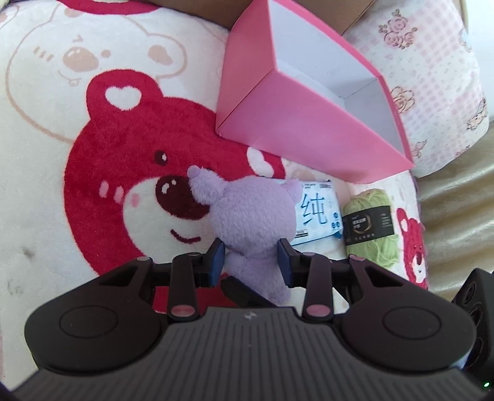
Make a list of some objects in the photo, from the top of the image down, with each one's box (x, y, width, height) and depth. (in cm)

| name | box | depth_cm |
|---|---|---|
| pink box | [216, 0, 197, 183] | 17.0 |
| brown cardboard box | [149, 0, 226, 34] | 27.6 |
| white blue wipes pack | [291, 181, 52, 64] | 27.3 |
| green yarn ball | [342, 189, 57, 80] | 25.9 |

